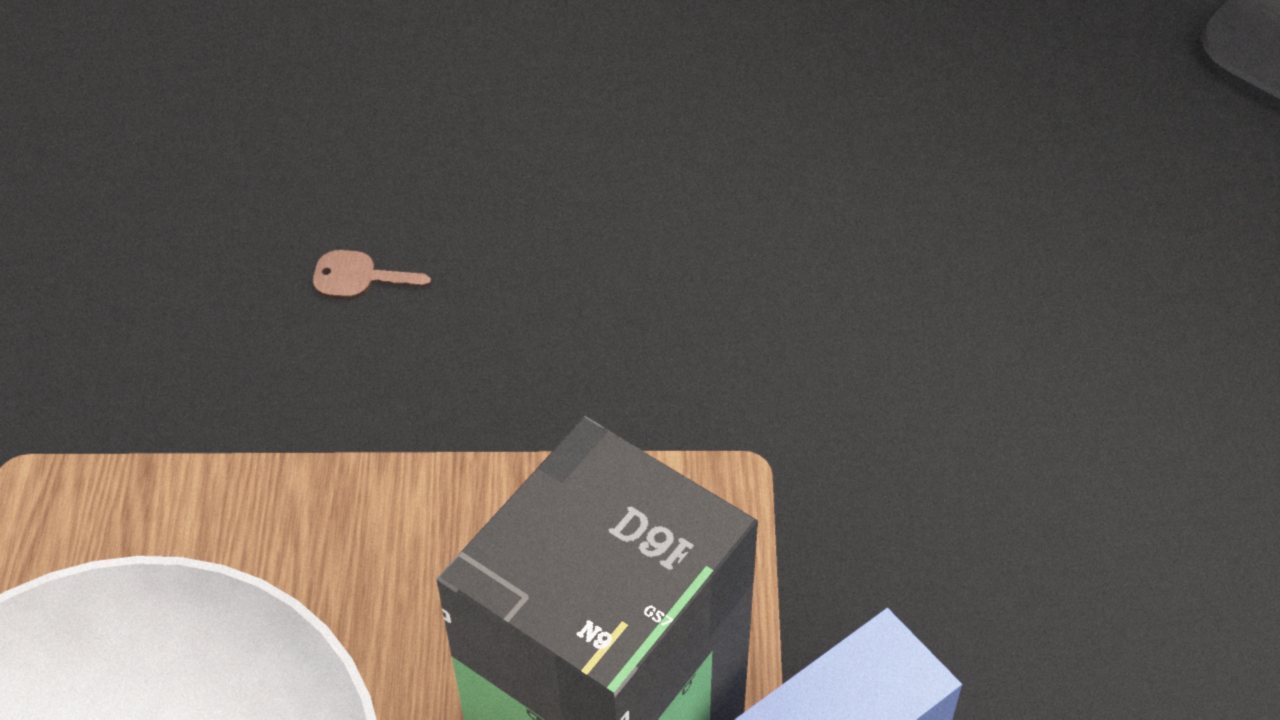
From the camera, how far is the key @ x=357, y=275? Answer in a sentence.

Relative to the camera, the key @ x=357, y=275 sits at a depth of 77.9 cm.

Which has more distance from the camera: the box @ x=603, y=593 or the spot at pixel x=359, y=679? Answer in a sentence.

Of the two, the spot at pixel x=359, y=679 and the box @ x=603, y=593, the farther is the spot at pixel x=359, y=679.

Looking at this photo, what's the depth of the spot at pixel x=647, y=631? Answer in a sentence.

The spot at pixel x=647, y=631 appears at a camera distance of 53.3 cm.

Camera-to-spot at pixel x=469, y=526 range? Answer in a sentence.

The spot at pixel x=469, y=526 is at a depth of 70.8 cm.

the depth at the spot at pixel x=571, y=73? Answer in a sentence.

The spot at pixel x=571, y=73 sits 85.2 cm from the camera.

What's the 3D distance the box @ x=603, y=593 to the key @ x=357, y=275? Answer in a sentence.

As the crow flies, the box @ x=603, y=593 to the key @ x=357, y=275 is 28.1 cm.

